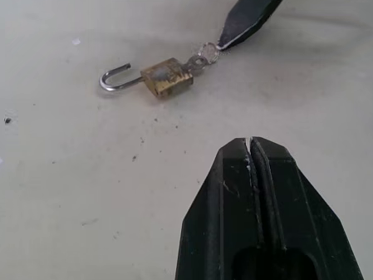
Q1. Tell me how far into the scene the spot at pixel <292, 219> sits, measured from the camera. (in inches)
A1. It's about 2.5 in away.

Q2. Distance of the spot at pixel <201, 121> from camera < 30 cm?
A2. Yes

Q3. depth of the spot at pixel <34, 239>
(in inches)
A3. 5.7 in, roughly.

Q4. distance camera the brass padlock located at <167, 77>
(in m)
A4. Around 0.191 m.

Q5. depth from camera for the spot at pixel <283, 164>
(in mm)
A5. I'd say 74 mm.

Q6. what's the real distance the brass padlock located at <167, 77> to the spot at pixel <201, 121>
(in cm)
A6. Just about 3.5 cm.

